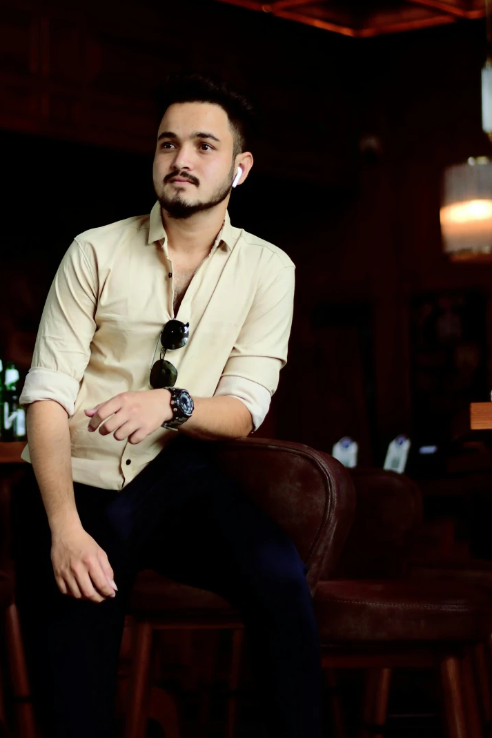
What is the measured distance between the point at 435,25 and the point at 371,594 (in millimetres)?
6554

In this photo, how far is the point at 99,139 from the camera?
7.49 metres

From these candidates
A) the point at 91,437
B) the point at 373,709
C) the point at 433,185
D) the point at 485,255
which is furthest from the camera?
the point at 433,185

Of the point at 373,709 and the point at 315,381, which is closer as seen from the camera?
the point at 373,709

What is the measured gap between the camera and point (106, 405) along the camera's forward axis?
8.31 ft

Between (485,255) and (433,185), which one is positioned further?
(433,185)

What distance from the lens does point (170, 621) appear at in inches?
129

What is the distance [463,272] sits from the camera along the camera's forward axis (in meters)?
8.73

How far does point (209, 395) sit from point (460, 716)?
0.65 m

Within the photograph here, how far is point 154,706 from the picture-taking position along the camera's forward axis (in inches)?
186

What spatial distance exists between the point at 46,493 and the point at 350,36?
21.9ft

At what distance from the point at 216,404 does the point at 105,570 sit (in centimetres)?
35

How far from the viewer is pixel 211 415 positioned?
104 inches

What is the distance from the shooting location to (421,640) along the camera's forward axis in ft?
8.32

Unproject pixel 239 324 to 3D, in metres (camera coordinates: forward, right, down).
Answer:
(2.79, -0.01, -0.08)

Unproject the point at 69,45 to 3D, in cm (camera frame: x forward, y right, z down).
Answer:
(736, -81, -149)

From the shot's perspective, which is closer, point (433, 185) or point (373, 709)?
point (373, 709)

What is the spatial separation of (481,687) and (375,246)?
5298 mm

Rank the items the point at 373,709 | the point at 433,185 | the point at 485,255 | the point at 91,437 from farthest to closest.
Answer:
the point at 433,185
the point at 485,255
the point at 373,709
the point at 91,437

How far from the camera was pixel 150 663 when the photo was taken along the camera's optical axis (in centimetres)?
339

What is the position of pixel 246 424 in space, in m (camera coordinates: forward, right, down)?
(2.68, 0.00, 0.09)

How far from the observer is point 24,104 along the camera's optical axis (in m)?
7.17

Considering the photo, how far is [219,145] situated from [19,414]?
5.61ft
